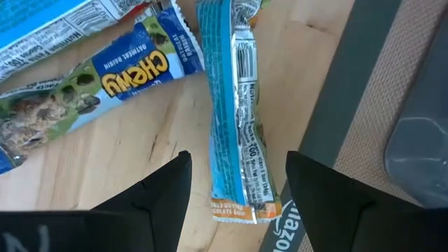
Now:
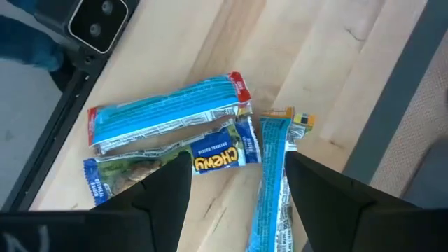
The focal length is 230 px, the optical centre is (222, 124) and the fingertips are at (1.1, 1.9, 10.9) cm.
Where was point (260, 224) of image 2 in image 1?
[219, 159]
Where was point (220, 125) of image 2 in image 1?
[134, 22]
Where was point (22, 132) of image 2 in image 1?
out of view
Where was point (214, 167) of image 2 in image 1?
[136, 86]
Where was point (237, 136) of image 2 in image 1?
[162, 33]
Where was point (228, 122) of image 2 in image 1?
[144, 15]
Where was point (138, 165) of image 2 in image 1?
[23, 103]
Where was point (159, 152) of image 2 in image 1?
[58, 82]
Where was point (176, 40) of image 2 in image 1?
out of view
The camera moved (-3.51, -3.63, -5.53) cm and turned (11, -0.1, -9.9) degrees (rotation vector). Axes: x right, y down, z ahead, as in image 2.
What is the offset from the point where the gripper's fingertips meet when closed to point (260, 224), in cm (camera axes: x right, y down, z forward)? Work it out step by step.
In image 1: (219, 159)
Lens distortion: small
With the camera's turn undone = (219, 159) rotated by (-11, 0.1, 9.9) degrees = (209, 205)
Shift in x = 209 - 260 = -51 px
Pixels from centre = 209 - 222 = -13 px
Depth = (focal length * move right - pixels from centre * move ahead) / shift = (230 * (-3.51) - (-13) * (-5.53)) / (-51) = (-807.3 - 71.89) / (-51) = -879.19 / (-51) = 17.2 cm
Right of the camera = (x - centre x) * depth / focal length = (260 - 222) * 17.2 / 230 = 2.8 cm
Down from the camera = (y - centre y) * depth / focal length = (224 - 124) * 17.2 / 230 = 7.5 cm
Offset = (right, down, depth) - fingertips = (2.8, 7.5, 17.2) - (1.1, 1.9, 10.9) = (1.7, 5.6, 6.3) cm
Is that point where the fingertips would close? no
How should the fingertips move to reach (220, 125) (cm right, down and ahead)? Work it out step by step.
In image 1: (134, 22)
Lens distortion: small
With the camera's turn undone = (134, 22) rotated by (-11, 0.1, 9.9) degrees = (154, 59)
Shift in x = 154 - 220 = -66 px
Pixels from centre = 154 - 222 = -68 px
Depth = (focal length * move right - pixels from centre * move ahead) / shift = (230 * (-3.51) - (-68) * (-5.53)) / (-66) = (-807.3 - 376.04) / (-66) = -1183.34 / (-66) = 17.9 cm
Right of the camera = (x - centre x) * depth / focal length = (220 - 222) * 17.9 / 230 = -0.2 cm
Down from the camera = (y - centre y) * depth / focal length = (125 - 124) * 17.9 / 230 = 0.1 cm
Offset = (right, down, depth) - fingertips = (-0.2, 0.1, 17.9) - (1.1, 1.9, 10.9) = (-1.3, -1.8, 7.0) cm
Is that point where the fingertips would close? no
